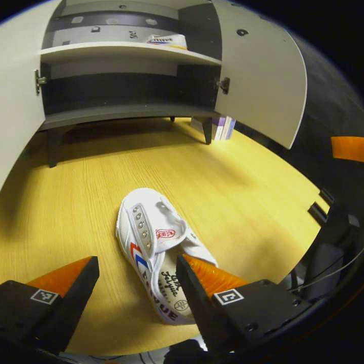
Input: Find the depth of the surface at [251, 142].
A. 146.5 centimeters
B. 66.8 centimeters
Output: B
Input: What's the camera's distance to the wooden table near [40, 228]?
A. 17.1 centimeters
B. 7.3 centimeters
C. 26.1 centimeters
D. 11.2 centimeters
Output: A
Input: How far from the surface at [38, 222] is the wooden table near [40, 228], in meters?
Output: 0.014 meters.
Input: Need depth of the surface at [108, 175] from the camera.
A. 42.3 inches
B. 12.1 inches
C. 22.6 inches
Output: B
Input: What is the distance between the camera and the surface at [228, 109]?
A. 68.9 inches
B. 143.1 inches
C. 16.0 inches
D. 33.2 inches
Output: C
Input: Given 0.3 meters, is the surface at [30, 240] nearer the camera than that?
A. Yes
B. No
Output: A
